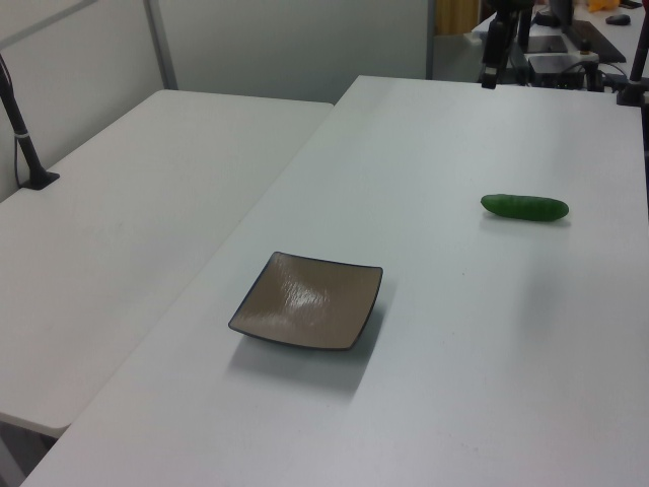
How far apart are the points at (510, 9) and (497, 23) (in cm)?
2.6
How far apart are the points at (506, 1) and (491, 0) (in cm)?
2.4
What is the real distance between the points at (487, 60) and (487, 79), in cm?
3.8
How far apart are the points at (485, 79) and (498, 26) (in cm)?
8.4
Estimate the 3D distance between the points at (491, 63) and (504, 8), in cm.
7.9
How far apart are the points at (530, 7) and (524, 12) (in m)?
0.01
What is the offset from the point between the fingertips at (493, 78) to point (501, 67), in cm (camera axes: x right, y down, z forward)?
2.1, -2.6, 2.8
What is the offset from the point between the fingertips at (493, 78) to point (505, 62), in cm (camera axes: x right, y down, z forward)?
2.6, -3.2, 2.1
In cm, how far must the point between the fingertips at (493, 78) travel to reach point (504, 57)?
4.9
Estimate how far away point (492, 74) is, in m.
0.94
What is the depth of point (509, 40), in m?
0.93
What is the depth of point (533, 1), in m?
0.91
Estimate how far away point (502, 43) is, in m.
0.90
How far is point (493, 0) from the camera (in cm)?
90.8
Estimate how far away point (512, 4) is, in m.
0.90
